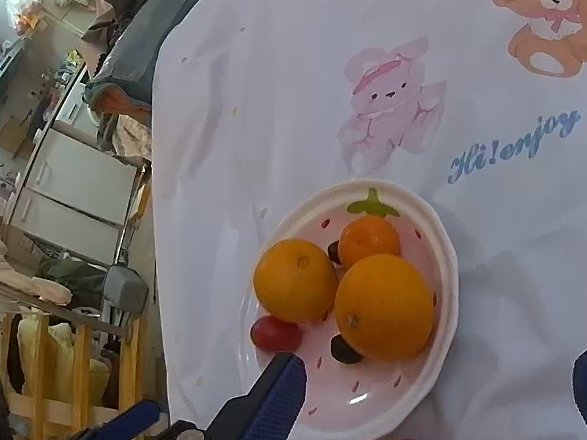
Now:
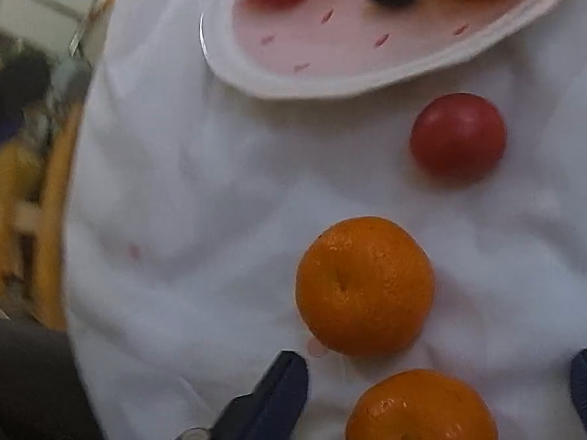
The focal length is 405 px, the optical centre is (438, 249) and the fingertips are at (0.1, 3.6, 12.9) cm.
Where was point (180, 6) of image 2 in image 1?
[216, 337]
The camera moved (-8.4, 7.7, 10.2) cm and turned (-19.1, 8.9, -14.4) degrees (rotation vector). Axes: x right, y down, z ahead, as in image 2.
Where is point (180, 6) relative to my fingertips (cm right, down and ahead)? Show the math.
In image 1: (216, 337)
Lens distortion: too large to triangulate
Depth by eye ≈ 18.9 cm
Right of the camera ≈ -16.9 cm
Down from the camera ≈ -15.9 cm
Offset = (right, down, depth) − fingertips = (-16.9, -15.9, 18.9) − (0.1, 3.6, 12.9) = (-17.0, -19.5, 6.0) cm
Is that point where the fingertips would close? no
